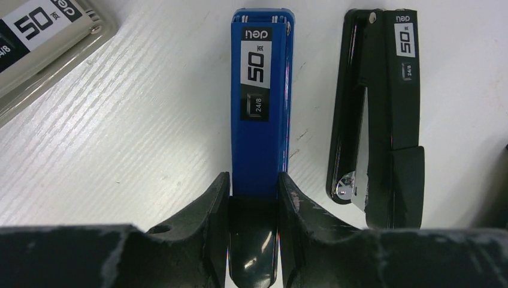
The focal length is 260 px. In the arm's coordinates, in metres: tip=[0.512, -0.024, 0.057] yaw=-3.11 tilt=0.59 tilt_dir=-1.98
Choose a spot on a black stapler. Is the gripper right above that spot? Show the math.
Black stapler: pixel (383, 120)
Spot straight below the gripper: (254, 177)
Error right in the picture ≈ 0.082 m
Error up in the picture ≈ 0.027 m
Picture right, in the arm's axes = (cos(yaw), sin(yaw)) = (cos(-3.11), sin(-3.11)) = (-1.000, -0.032)
Picture up, in the arm's axes = (-sin(yaw), cos(yaw)) = (0.032, -1.000)
Move = error right × picture right + error up × picture up = 0.082 × (-1.000, -0.032) + 0.027 × (0.032, -1.000) = (-0.081, -0.030) m
New position = tip + move = (0.512, -0.024) + (-0.081, -0.030) = (0.431, -0.054) m
Length of the move = √((-0.081)² + (-0.030)²) = 0.086 m
Lined up (within 0.02 m)? 0.086 ≥ 0.02, so no
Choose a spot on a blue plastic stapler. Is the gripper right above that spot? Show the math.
Blue plastic stapler: pixel (262, 108)
Spot straight below the gripper: (254, 177)
Error right in the picture ≈ -0.001 m
Error up in the picture ≈ 0.044 m
Picture right, in the arm's axes = (cos(yaw), sin(yaw)) = (cos(-3.11), sin(-3.11)) = (-1.000, -0.032)
Picture up, in the arm's axes = (-sin(yaw), cos(yaw)) = (0.032, -1.000)
Move = error right × picture right + error up × picture up = -0.001 × (-1.000, -0.032) + 0.044 × (0.032, -1.000) = (0.002, -0.044) m
New position = tip + move = (0.512, -0.024) + (0.002, -0.044) = (0.514, -0.068) m
Length of the move = √(0.002² + (-0.044)²) = 0.044 m
Lined up (within 0.02 m)? 0.044 ≥ 0.02, so no
